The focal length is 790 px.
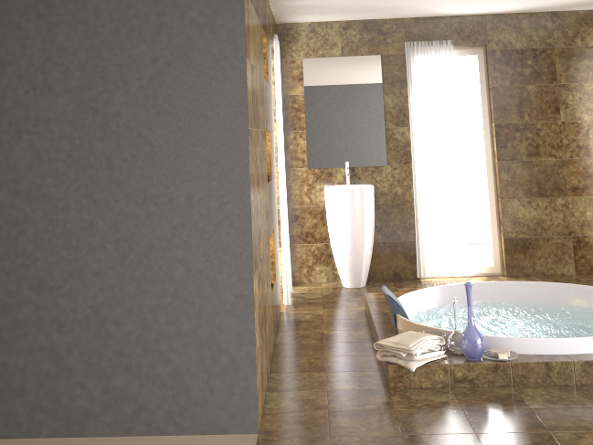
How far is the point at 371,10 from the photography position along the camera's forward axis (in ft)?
23.1

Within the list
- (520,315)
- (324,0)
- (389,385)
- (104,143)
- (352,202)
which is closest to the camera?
(104,143)

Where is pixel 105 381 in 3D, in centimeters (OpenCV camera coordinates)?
(-92, 74, 410)

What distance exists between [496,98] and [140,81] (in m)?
4.66

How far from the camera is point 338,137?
25.4 feet

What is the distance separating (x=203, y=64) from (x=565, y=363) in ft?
8.36

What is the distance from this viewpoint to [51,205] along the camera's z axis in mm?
4016

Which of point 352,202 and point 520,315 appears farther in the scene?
point 352,202

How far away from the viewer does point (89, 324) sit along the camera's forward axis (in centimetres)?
407

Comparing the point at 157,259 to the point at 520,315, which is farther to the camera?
the point at 520,315

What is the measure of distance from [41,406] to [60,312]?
0.44m

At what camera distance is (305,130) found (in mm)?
7747

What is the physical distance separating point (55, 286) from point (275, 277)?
228 centimetres

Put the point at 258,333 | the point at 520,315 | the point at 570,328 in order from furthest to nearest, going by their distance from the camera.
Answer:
the point at 520,315 → the point at 570,328 → the point at 258,333

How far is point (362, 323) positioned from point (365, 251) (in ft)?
4.50

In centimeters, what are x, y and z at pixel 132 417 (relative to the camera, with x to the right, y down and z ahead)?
(-78, 90, 411)

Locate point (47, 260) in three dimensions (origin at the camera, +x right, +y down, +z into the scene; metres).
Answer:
(-1.23, 0.18, 4.04)

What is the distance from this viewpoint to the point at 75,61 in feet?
12.9

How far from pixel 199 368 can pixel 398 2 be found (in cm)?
387

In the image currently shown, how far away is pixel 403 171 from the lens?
7769 mm

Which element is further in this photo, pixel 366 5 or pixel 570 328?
pixel 366 5

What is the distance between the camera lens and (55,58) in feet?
12.9

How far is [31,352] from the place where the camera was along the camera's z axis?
4090 millimetres
